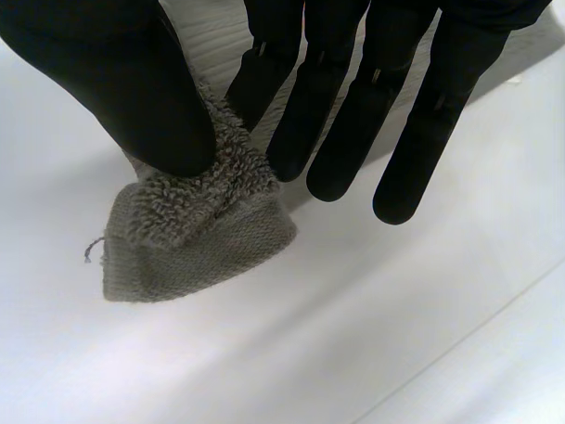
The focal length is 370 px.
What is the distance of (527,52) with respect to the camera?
26.2 centimetres

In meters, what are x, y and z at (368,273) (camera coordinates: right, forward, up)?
(0.050, 0.211, -0.035)

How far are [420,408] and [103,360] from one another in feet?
0.60

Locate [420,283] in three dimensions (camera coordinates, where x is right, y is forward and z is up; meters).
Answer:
(0.084, 0.222, -0.044)

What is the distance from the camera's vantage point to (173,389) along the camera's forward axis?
0.17 meters

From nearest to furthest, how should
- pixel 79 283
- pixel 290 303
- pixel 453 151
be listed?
1. pixel 79 283
2. pixel 290 303
3. pixel 453 151

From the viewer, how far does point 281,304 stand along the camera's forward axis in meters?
0.19

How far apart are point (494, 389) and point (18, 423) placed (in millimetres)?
267

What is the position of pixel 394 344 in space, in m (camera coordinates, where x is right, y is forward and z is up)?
(0.067, 0.217, -0.079)

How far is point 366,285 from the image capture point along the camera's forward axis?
8.29 inches

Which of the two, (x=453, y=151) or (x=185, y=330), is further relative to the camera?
(x=453, y=151)

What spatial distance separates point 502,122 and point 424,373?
17.5 centimetres

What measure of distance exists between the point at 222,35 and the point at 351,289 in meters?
0.15

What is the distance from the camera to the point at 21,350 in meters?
0.15

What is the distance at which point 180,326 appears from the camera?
17.5 cm

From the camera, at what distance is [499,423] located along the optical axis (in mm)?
239

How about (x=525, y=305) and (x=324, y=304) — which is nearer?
(x=324, y=304)

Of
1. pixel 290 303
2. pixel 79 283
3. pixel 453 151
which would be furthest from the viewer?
pixel 453 151

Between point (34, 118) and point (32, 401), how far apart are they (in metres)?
0.12

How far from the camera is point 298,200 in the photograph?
197mm

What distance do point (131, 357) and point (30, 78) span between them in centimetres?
12.8

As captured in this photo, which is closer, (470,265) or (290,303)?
(290,303)

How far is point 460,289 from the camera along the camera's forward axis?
231 mm
